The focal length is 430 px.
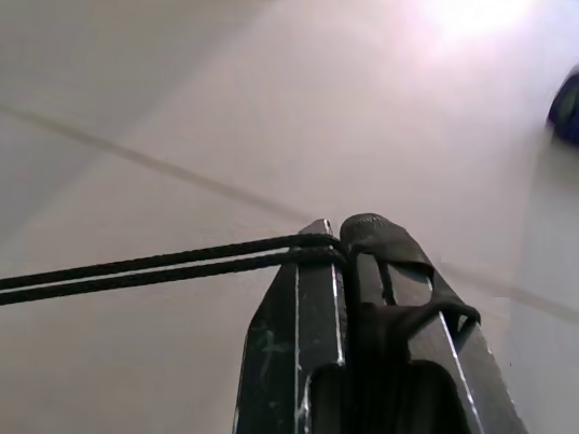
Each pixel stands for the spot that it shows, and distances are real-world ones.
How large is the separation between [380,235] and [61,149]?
187mm

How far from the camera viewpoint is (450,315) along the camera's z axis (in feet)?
0.212

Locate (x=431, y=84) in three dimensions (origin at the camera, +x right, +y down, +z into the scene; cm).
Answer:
(10.2, -9.5, 29.9)

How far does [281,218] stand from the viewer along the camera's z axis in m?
0.204

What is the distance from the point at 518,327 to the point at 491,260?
3.5 cm

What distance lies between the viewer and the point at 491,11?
1.301 ft

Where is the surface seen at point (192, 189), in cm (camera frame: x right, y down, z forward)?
(-4.7, -1.4, 20.7)

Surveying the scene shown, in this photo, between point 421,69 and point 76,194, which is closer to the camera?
point 76,194

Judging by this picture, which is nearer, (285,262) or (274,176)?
(285,262)

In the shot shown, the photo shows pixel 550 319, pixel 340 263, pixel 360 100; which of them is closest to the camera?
pixel 340 263

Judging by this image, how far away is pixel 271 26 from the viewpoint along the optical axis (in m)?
0.314

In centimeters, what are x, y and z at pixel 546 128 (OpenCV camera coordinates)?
(17.5, -6.0, 28.3)

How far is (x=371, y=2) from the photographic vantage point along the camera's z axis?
1.199 feet

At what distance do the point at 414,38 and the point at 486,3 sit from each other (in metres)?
0.130

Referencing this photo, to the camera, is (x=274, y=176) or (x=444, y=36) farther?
(x=444, y=36)

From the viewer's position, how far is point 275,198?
0.693 feet

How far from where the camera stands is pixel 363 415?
0.063 metres

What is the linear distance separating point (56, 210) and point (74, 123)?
58mm

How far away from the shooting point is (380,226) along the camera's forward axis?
8.4 cm

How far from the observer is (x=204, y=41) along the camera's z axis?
0.287m

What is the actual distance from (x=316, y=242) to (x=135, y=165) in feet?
0.517

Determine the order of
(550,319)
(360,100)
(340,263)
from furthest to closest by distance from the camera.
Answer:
(360,100) → (550,319) → (340,263)

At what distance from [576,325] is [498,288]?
0.038 meters
